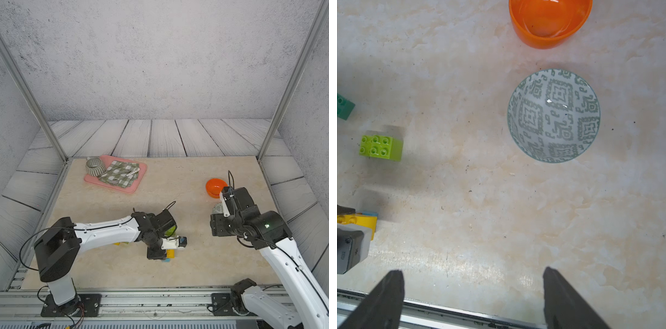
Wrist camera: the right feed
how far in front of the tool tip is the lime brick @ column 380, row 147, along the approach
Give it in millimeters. 218 millimeters more.
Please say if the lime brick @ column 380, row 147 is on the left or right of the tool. Confirmed: left.
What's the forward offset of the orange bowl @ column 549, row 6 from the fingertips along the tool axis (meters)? I'd say 0.31 meters.
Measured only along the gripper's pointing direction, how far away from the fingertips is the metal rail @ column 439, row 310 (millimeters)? Estimated 120 millimeters.
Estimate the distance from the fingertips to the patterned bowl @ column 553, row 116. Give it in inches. About 10 inches.
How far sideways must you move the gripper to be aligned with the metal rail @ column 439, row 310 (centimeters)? Looks like 6 centimeters to the left.
